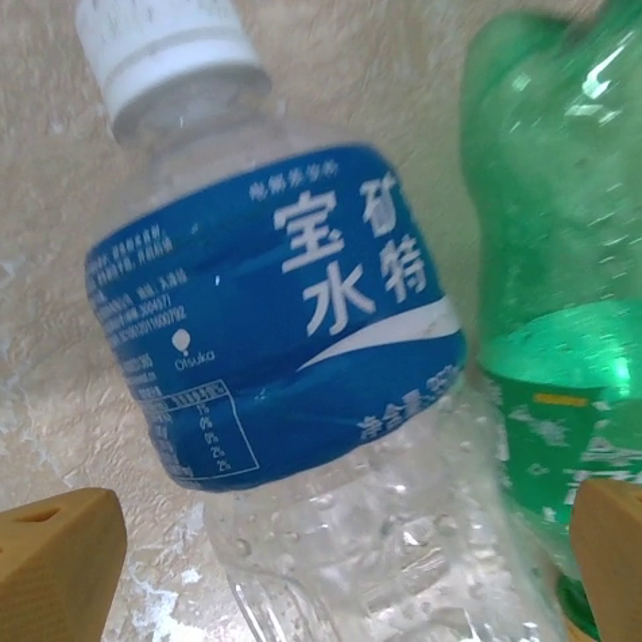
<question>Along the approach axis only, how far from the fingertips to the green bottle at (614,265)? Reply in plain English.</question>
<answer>In the gripper's forward direction, the gap from the tips to the green bottle at (614,265) measures 23 mm.</answer>
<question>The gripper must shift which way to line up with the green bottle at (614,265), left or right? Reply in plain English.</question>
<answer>Compared with the jaws, the green bottle at (614,265) is off to the right.</answer>
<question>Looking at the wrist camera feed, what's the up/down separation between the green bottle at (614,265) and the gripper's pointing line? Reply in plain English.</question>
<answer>The vertical component of the green bottle at (614,265)'s offset from the gripper axis, in the wrist image, is 37 mm up.</answer>
